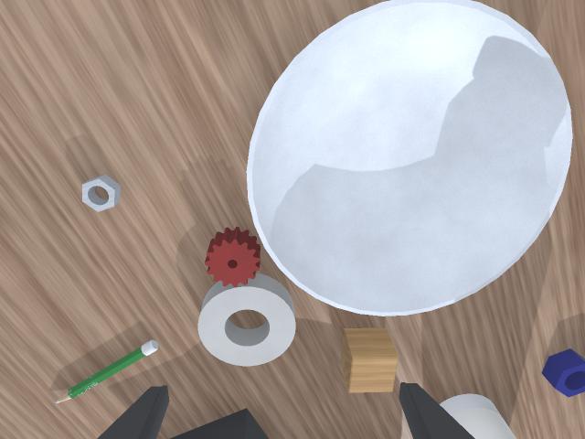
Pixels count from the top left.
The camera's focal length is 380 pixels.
Distance from camera to the pencil located at (111,370) minus distance to the bowl located at (409,155): what is it (centimetres)? Answer: 4.7 cm.
From the camera, how far is pixel (403,119) (centimetres)? Answer: 23.6 cm.
At what distance from the camera does the nut located at (94,198) appear (centimetres)? Answer: 24.3 cm.
